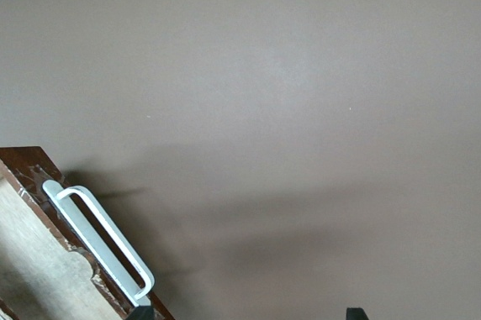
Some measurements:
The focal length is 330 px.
**Question:** From the tips of the fingers, how far forward along the approach axis is the long white bar handle at (100, 239)?
**Answer:** 0.252 m

**Question:** If the gripper were to line up with the long white bar handle at (100, 239), would it shift left or right?
**Answer:** left

